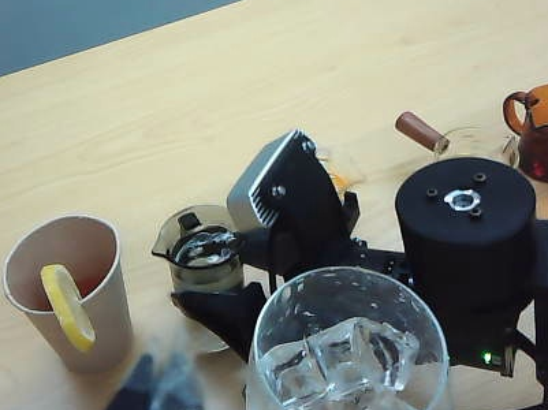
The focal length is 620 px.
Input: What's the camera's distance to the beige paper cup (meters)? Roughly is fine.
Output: Roughly 0.43 m
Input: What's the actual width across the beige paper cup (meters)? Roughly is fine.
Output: Roughly 0.07 m
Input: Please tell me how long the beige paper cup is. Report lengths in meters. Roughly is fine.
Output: Roughly 0.10 m
